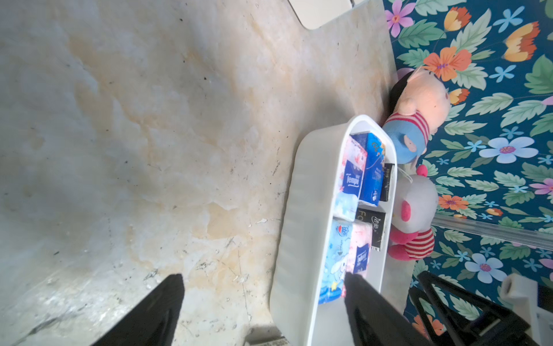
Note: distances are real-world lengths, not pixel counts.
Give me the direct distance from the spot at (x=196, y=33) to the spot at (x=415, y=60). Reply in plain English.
Best guess: 0.491 m.
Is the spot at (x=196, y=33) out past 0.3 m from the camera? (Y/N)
N
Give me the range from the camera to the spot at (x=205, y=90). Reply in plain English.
Close to 0.153 m.
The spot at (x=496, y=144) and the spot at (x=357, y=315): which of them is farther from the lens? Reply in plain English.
My answer is the spot at (x=496, y=144).
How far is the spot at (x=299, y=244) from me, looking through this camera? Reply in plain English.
Its depth is about 0.186 m.
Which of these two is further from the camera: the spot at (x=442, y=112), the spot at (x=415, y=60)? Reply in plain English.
The spot at (x=415, y=60) sits farther back.
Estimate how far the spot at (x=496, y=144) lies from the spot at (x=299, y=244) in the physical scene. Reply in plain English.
The distance is about 0.622 m.
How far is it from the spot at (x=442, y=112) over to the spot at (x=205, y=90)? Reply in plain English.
About 0.411 m.
